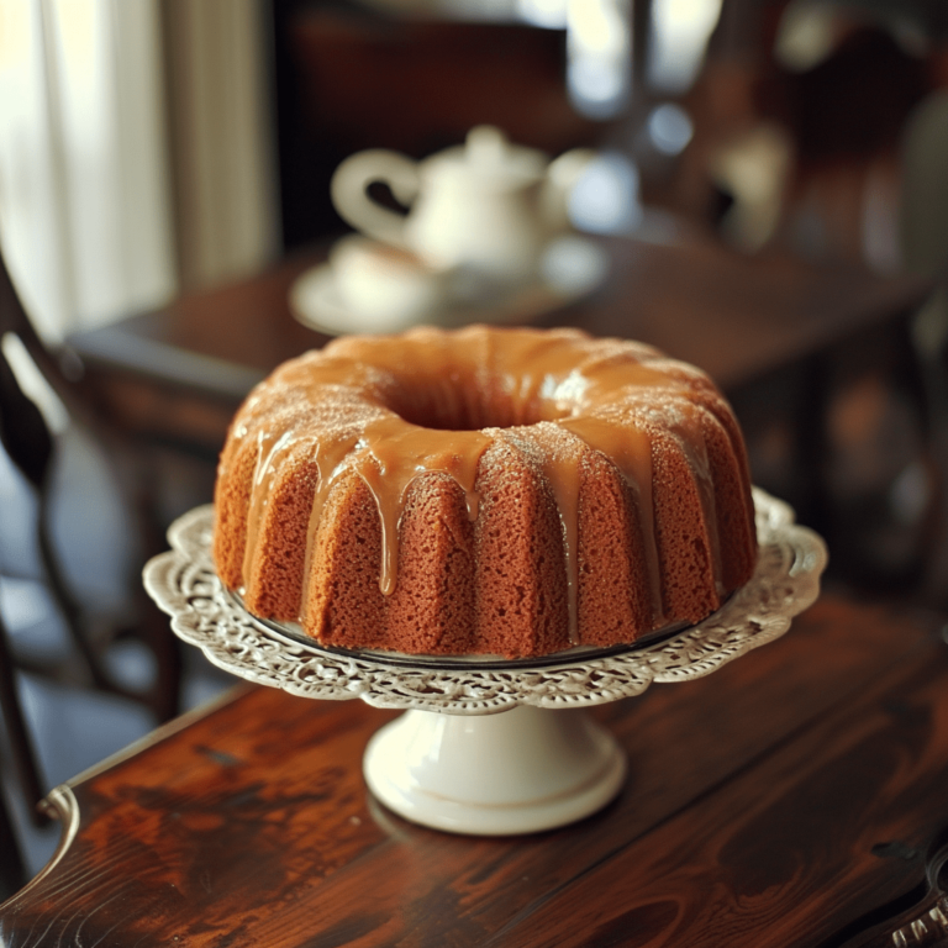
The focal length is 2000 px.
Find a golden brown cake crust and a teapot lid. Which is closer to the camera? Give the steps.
Golden brown cake crust: at (484, 493), depth ≈ 100.5 cm
Teapot lid: at (489, 159), depth ≈ 160.3 cm
Depths: 100.5 < 160.3
Closer to the camera: golden brown cake crust
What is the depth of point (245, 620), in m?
1.046
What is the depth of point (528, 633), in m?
1.006
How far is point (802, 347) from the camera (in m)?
1.481
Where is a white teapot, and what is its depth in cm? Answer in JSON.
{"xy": [464, 204], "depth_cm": 156.1}
